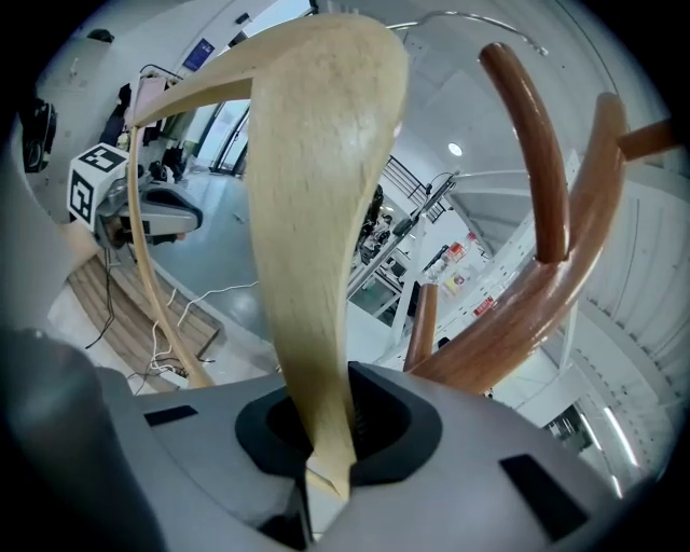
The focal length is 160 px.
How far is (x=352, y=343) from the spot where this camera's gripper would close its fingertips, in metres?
0.708

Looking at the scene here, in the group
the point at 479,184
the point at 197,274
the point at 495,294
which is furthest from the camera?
the point at 197,274

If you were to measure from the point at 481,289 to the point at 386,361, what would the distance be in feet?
0.856

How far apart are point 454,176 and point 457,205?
144mm

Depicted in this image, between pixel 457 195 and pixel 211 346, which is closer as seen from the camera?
pixel 457 195

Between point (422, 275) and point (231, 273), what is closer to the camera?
point (422, 275)

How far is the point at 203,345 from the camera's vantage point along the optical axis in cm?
92.9

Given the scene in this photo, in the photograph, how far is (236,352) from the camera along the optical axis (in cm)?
120.3

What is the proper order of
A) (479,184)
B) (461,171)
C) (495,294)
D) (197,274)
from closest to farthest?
(495,294), (479,184), (461,171), (197,274)

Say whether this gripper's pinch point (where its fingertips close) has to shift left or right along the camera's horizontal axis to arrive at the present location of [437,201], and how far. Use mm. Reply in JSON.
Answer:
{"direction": "right", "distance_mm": 451}

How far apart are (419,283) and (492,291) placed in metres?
0.240

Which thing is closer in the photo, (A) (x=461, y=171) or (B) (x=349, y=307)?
(A) (x=461, y=171)

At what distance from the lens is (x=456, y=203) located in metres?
0.667

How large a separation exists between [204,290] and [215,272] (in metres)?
0.268

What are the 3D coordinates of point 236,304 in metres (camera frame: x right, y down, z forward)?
(-0.967, 0.237, 1.312)

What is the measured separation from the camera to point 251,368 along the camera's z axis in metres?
1.215

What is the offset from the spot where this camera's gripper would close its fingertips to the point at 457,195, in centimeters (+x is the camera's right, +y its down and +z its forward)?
(53.8, -43.9, 51.4)

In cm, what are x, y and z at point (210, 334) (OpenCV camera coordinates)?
(-103.8, 44.1, 102.8)

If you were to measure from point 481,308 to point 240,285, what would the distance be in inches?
70.76

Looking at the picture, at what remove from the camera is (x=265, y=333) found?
4.235ft

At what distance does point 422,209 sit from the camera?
69.2cm

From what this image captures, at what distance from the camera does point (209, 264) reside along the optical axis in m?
1.391

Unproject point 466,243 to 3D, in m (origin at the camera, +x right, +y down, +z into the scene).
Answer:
(0.409, -0.118, 0.462)

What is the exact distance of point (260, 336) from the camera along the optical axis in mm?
1242

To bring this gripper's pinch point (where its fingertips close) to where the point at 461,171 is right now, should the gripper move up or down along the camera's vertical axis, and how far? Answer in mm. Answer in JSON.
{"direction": "up", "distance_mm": 575}

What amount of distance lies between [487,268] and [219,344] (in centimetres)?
169.9

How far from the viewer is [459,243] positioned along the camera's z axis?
1.560ft
